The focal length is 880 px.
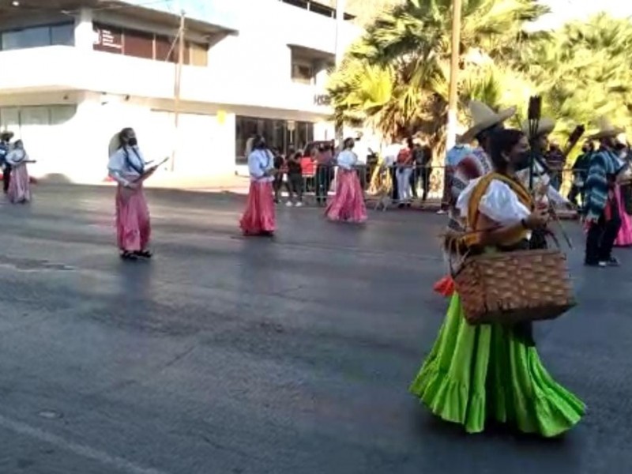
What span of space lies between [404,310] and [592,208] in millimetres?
4014

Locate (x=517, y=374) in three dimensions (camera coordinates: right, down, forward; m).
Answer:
(1.03, 0.70, 4.49)

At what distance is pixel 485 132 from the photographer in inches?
191

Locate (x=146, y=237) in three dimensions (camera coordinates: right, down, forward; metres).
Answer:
(-2.22, 0.01, 11.46)

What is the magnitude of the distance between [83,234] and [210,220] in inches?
140

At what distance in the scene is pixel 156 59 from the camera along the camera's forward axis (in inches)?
1545

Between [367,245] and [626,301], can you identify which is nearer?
[626,301]

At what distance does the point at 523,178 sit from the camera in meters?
4.71

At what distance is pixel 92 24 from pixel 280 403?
110 feet

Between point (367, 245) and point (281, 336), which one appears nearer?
point (281, 336)

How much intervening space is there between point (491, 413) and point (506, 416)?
8cm

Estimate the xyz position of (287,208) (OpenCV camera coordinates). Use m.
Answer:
(-0.70, -0.68, 21.14)

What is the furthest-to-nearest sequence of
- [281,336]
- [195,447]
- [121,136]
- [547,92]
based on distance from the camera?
1. [547,92]
2. [121,136]
3. [281,336]
4. [195,447]

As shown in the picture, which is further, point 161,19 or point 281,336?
point 161,19

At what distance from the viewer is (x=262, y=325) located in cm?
729

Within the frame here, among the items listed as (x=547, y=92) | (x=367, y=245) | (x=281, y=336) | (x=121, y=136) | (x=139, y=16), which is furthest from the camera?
(x=139, y=16)

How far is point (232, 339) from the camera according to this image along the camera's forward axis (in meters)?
6.78

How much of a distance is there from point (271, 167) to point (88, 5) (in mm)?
23679

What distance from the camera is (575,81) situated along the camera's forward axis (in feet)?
75.7

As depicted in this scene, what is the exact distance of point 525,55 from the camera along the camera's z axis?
23391 mm

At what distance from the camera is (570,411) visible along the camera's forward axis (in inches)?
180

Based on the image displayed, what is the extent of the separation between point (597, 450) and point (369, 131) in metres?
20.0

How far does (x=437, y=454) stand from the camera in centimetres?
434
